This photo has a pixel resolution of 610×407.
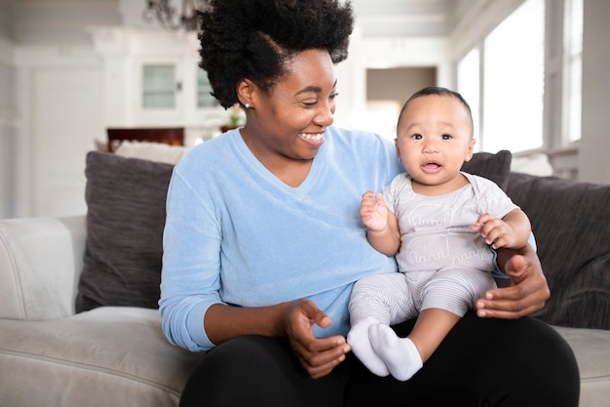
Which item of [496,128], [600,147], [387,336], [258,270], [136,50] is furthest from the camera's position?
[136,50]

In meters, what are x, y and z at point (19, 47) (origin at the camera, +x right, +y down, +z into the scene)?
(-3.33, -1.82, 7.09)

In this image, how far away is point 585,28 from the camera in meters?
3.03

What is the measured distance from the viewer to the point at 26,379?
130 cm

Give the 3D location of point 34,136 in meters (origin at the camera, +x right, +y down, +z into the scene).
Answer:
(-3.19, -0.79, 7.17)

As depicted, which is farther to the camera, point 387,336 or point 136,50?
point 136,50

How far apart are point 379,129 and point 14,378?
8102 millimetres

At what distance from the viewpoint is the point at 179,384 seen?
1.20m

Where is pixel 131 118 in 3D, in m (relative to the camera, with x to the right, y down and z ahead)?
(-1.92, -0.93, 6.69)

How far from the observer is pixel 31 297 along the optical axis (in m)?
1.58

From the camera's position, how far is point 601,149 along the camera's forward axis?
2953mm

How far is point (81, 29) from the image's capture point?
7066 millimetres

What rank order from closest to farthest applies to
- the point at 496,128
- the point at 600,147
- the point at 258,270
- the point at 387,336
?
the point at 387,336 → the point at 258,270 → the point at 600,147 → the point at 496,128

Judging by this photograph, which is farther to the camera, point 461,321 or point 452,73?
point 452,73

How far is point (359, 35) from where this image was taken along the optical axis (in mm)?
6469

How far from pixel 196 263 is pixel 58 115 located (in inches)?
264

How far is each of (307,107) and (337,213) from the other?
21cm

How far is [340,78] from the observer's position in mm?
6523

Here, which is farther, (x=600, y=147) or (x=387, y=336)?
(x=600, y=147)

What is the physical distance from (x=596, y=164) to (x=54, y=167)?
19.7 ft

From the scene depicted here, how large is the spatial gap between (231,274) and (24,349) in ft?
1.77

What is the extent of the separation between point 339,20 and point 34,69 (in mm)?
6862

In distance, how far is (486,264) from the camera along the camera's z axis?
1110 millimetres
